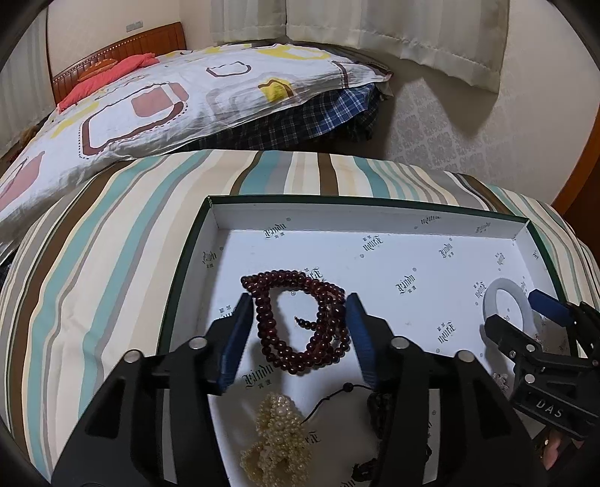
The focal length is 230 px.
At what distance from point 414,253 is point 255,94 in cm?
47.1

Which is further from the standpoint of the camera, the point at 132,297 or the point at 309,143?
the point at 309,143

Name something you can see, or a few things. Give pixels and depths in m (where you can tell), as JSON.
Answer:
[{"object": "shallow white-lined tray", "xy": [375, 217], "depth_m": 0.172}, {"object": "dark corded pendant", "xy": [379, 405], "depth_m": 0.096}, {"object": "dark red bead bracelet", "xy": [300, 322]}, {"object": "striped cover", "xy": [94, 281]}]

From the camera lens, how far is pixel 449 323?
13.5 centimetres

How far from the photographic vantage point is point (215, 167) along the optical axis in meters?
0.251

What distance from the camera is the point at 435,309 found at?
0.143 metres

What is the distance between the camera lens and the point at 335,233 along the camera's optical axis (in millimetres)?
181

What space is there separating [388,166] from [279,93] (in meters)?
0.345

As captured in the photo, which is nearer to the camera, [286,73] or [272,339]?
[272,339]

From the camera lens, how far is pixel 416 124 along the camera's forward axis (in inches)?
26.55

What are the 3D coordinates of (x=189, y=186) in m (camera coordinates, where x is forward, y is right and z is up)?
(0.215, -0.114, 0.057)

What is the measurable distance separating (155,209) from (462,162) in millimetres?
853

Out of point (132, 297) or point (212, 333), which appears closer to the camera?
point (212, 333)

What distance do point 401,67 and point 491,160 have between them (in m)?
0.431

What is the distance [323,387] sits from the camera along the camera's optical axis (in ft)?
0.370

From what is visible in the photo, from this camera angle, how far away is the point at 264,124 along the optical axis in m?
0.498

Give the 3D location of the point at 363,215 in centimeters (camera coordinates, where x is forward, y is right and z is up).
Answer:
(17.0, 4.7, 2.0)

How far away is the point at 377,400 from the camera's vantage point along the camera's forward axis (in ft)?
0.322
